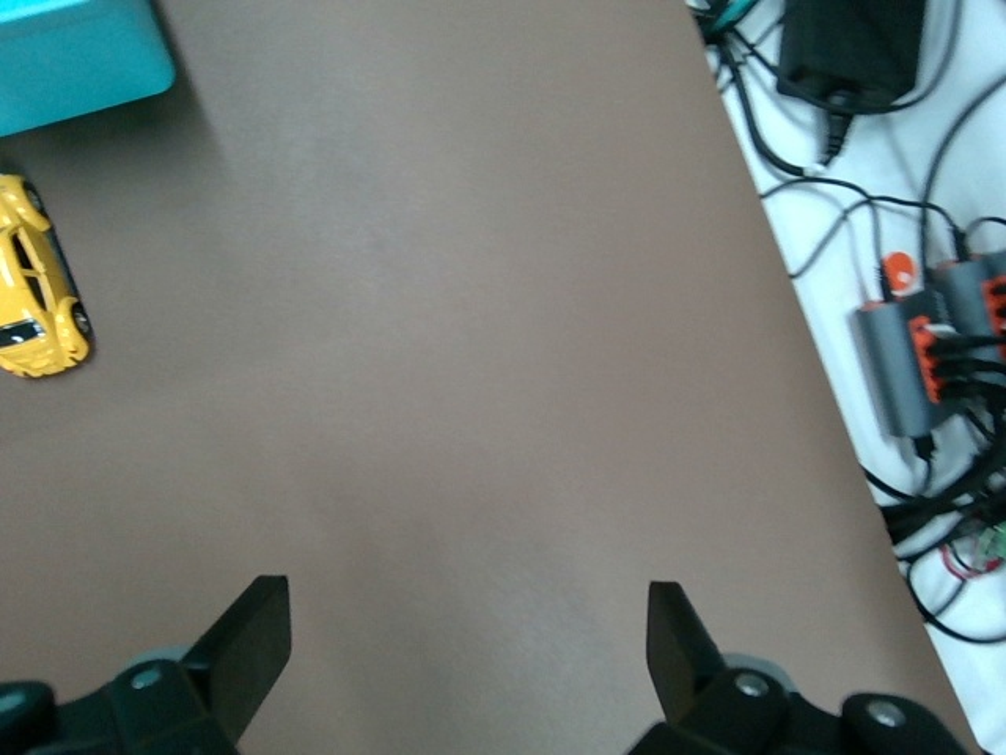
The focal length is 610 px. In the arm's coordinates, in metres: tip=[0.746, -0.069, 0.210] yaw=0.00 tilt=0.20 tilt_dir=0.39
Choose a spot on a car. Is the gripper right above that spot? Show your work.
Car: pixel (36, 304)
Going straight down, the gripper lands at: (429, 482)
Offset right in the picture ≈ -0.199 m
Offset up in the picture ≈ 0.106 m
Picture right, in the arm's axes = (cos(yaw), sin(yaw)) = (cos(0.00), sin(0.00)) = (1.000, 0.000)
Picture up, in the arm's axes = (-sin(yaw), cos(yaw)) = (0.000, 1.000)
Move = offset right × picture right + offset up × picture up = -0.199 × (1.000, 0.000) + 0.106 × (0.000, 1.000) = (-0.199, 0.106) m
Target = tip + move = (0.746, -0.069) + (-0.199, 0.106) = (0.547, 0.037) m
Distance to move = √((-0.199)² + 0.106²) = 0.225 m
Lined up (within 0.02 m)? 0.225 ≥ 0.02, so no
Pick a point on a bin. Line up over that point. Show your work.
Bin: pixel (80, 65)
Going straight down, the gripper lands at: (429, 482)
Offset right in the picture ≈ -0.161 m
Offset up in the picture ≈ 0.213 m
Picture right, in the arm's axes = (cos(yaw), sin(yaw)) = (cos(0.00), sin(0.00)) = (1.000, 0.000)
Picture up, in the arm's axes = (-sin(yaw), cos(yaw)) = (0.000, 1.000)
Move = offset right × picture right + offset up × picture up = -0.161 × (1.000, 0.000) + 0.213 × (0.000, 1.000) = (-0.161, 0.213) m
Target = tip + move = (0.746, -0.069) + (-0.161, 0.213) = (0.585, 0.144) m
Distance to move = √((-0.161)² + 0.213²) = 0.267 m
Lined up already (within 0.02 m)? 0.267 ≥ 0.02, so no
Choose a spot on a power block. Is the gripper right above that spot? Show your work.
Power block: pixel (903, 354)
Going straight down, the gripper lands at: (429, 482)
Offset right in the picture ≈ 0.316 m
Offset up in the picture ≈ 0.074 m
Picture right, in the arm's axes = (cos(yaw), sin(yaw)) = (cos(0.00), sin(0.00)) = (1.000, 0.000)
Picture up, in the arm's axes = (-sin(yaw), cos(yaw)) = (0.000, 1.000)
Move = offset right × picture right + offset up × picture up = 0.316 × (1.000, 0.000) + 0.074 × (0.000, 1.000) = (0.316, 0.074) m
Target = tip + move = (0.746, -0.069) + (0.316, 0.074) = (1.062, 0.005) m
Distance to move = √(0.316² + 0.074²) = 0.325 m
Lined up (within 0.02 m)? 0.325 ≥ 0.02, so no
